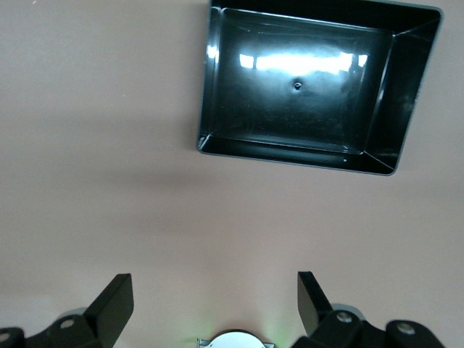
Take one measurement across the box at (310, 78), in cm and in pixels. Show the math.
Real size: about 34.0 cm
Edge pixels: (205, 66), (418, 92)
Size in pixels = sqrt((418 - 205)^2 + (92 - 66)^2) = 215 px
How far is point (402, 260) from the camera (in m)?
0.611
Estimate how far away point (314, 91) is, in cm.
50.6
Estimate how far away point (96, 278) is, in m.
0.628
